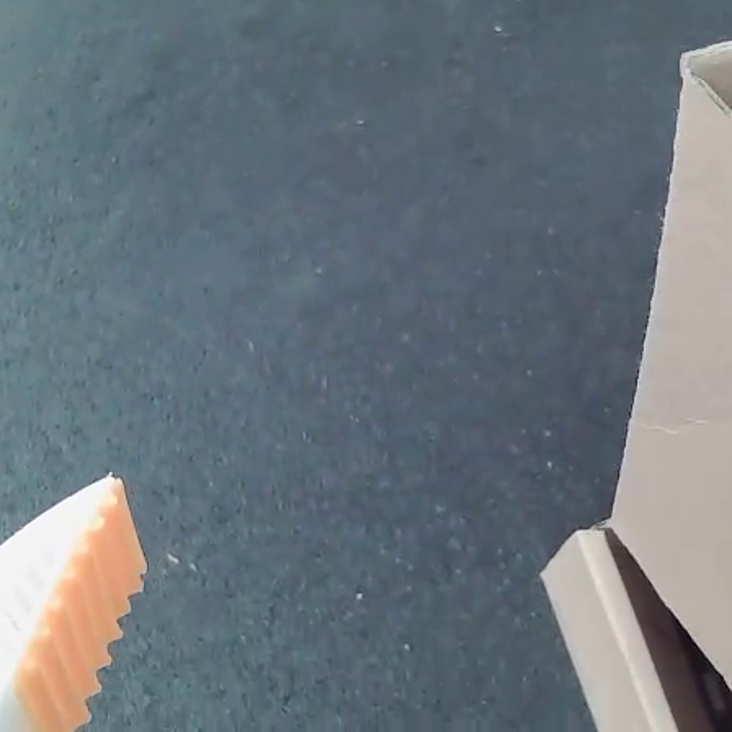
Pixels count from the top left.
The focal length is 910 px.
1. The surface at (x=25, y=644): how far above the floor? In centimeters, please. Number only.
18.9
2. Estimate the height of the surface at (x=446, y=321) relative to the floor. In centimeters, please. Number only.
0.0
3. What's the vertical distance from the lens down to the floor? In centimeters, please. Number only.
28.4
